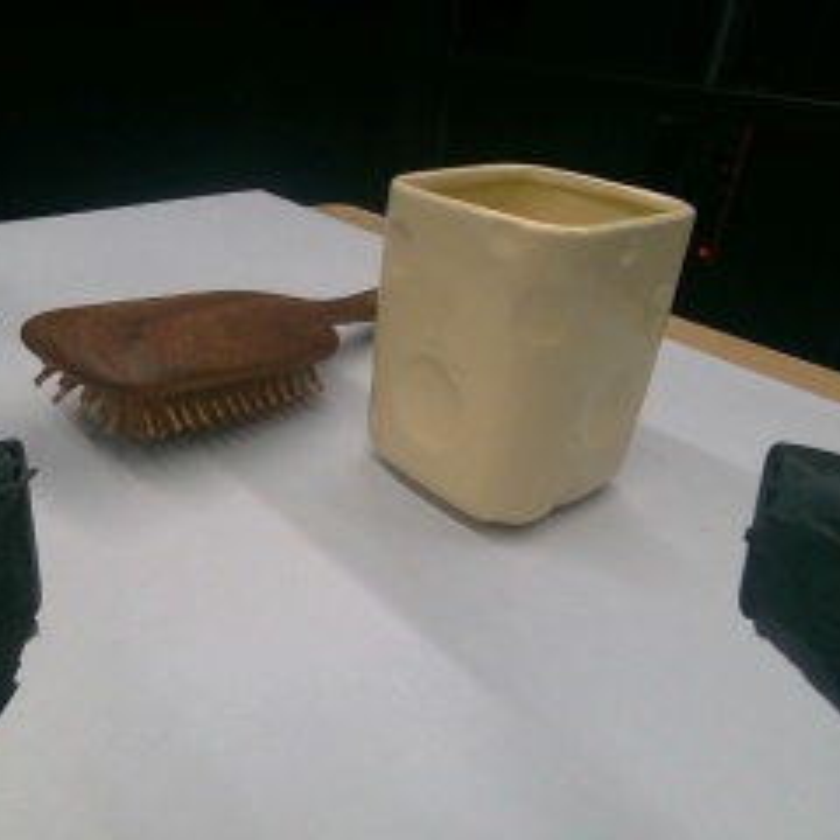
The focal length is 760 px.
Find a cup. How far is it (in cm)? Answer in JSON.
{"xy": [537, 253], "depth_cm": 21.6}
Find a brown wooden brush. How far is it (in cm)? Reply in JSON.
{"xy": [180, 362], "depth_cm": 28.0}
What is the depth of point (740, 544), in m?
0.27
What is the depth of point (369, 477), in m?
0.30
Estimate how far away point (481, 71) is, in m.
1.35
